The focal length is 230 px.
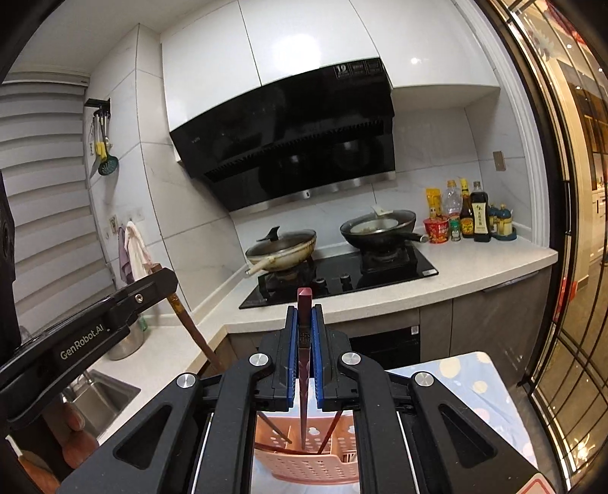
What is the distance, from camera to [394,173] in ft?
3.40

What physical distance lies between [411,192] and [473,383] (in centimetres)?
98.3

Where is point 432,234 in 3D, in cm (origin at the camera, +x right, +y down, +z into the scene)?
(59.3, -9.7, 99.1)

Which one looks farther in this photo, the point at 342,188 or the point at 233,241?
the point at 233,241

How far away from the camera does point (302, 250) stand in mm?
930

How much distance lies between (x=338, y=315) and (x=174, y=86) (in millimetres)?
1172

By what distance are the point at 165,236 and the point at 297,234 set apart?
554 mm

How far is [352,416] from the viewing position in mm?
257

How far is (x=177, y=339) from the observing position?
736 millimetres

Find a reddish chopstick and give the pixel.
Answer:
[304, 380]

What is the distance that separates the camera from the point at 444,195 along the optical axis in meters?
1.02

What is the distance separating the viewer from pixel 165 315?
854 millimetres

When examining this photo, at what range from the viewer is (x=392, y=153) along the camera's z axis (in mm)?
944

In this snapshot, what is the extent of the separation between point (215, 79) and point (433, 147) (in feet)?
3.57

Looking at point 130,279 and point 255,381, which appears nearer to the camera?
point 255,381

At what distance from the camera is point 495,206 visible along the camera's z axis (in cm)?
83.1

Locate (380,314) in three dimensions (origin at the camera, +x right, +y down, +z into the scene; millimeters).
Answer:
(228, 180, 680)

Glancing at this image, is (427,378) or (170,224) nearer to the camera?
(427,378)
